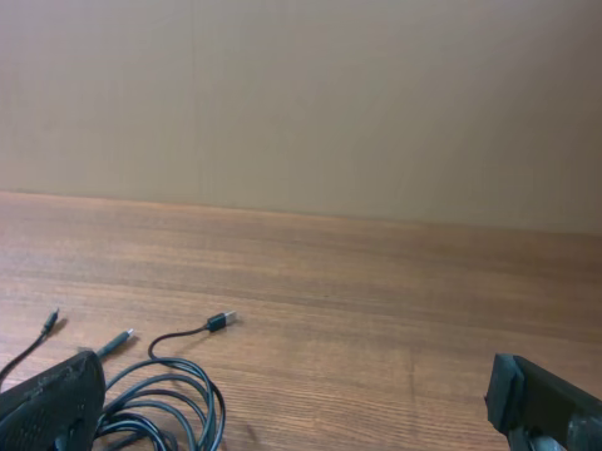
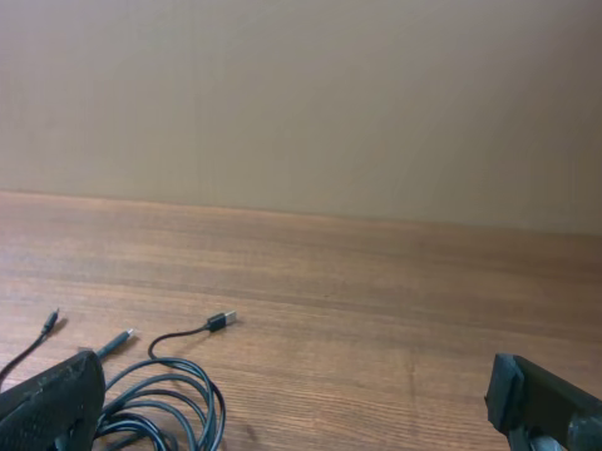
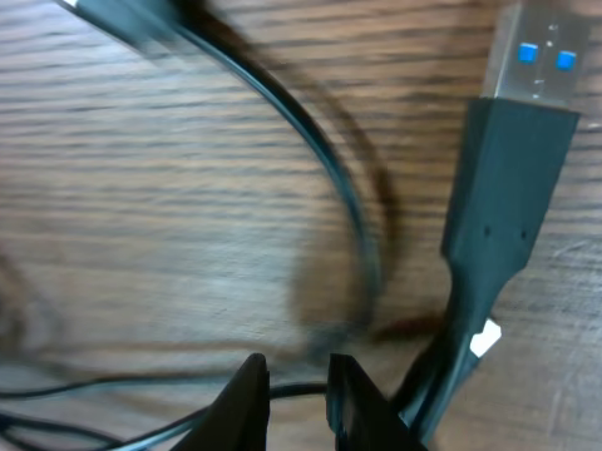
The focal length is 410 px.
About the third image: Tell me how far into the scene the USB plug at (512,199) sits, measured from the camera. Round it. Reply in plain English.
In camera coordinates, the USB plug at (512,199) has a depth of 0.07 m.
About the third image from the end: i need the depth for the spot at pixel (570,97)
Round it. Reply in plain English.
The camera is separated from the spot at pixel (570,97) by 0.52 m.
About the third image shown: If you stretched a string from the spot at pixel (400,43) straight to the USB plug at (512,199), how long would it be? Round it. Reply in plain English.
The spot at pixel (400,43) and the USB plug at (512,199) sit about 0.03 m from each other.
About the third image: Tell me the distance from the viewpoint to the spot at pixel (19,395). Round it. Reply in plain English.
As far as I can tell, the spot at pixel (19,395) is 0.16 m from the camera.
